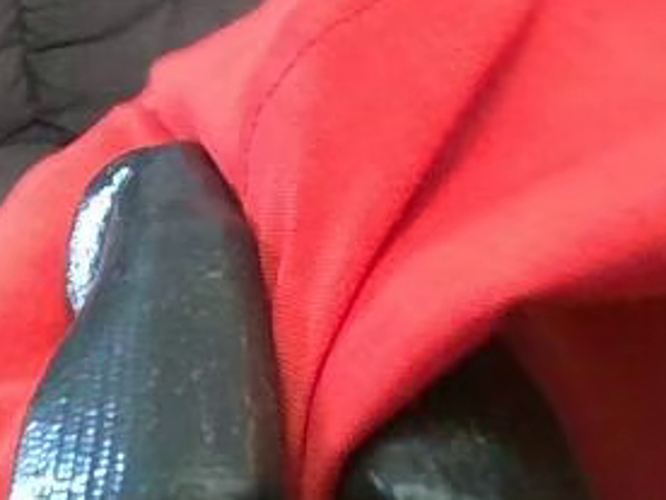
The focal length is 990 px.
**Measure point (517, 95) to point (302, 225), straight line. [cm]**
2.0cm

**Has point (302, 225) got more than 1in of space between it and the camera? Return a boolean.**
true

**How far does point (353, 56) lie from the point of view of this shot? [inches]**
2.8in

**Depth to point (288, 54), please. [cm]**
7.2cm

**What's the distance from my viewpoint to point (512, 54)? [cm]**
7.6cm

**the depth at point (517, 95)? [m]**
0.073m

